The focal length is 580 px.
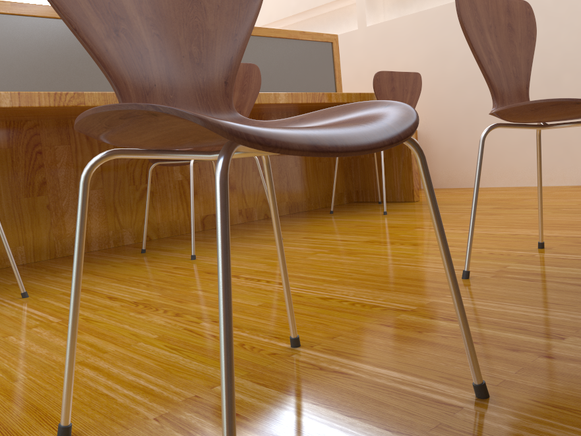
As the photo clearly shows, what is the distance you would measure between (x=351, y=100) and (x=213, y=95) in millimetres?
2124

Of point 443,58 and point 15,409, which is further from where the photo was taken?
point 443,58

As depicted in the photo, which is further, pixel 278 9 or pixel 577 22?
pixel 278 9

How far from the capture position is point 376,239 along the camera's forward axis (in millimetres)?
2101

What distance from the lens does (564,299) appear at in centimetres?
116

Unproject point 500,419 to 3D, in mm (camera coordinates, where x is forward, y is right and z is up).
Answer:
(699, 250, -240)

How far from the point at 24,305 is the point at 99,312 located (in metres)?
0.30

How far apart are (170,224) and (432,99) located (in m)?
2.13

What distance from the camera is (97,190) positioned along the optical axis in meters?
2.50

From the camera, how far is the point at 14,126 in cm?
227

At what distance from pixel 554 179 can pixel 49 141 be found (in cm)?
275

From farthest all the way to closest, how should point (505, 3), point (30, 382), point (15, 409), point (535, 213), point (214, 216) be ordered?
point (214, 216), point (535, 213), point (505, 3), point (30, 382), point (15, 409)

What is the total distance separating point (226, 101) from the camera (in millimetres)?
867

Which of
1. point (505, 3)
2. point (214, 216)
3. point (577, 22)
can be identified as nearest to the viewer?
point (505, 3)

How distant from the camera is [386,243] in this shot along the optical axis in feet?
6.55

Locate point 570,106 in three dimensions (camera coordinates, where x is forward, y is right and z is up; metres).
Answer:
(1.20, 0.58, 0.23)

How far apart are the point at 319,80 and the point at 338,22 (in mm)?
1553

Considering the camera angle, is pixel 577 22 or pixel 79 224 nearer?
pixel 79 224

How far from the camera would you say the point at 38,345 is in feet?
3.89

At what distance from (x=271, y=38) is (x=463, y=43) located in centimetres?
135

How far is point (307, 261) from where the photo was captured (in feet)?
5.94

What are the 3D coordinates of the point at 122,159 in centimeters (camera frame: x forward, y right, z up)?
(257, -73, 25)

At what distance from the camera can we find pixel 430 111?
3.99 meters
